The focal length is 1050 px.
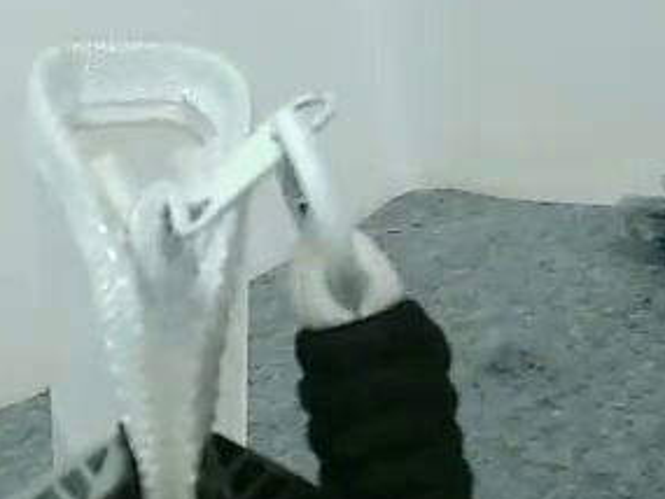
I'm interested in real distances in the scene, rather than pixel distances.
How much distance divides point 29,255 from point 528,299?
9.90 inches

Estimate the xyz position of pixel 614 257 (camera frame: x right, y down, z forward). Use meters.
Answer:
(0.135, 0.004, 0.519)

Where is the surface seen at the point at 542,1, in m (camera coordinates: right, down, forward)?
(0.118, -0.141, 0.613)

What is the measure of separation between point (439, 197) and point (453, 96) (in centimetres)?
7.3

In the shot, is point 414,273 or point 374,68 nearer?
point 414,273

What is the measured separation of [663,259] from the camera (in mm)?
504

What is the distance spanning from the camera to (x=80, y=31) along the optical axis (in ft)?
1.771

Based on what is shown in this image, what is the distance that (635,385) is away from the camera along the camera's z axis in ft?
1.328

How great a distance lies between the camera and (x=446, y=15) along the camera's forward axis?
65.9 centimetres

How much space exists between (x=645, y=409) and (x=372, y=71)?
0.352m

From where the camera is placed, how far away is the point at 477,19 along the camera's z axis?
645mm

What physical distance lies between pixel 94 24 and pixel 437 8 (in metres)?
0.225

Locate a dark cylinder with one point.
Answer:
(383, 413)

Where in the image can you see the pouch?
(134, 178)

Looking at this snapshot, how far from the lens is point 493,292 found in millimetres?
506

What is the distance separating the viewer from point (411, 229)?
60.8 centimetres

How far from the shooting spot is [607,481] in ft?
1.165
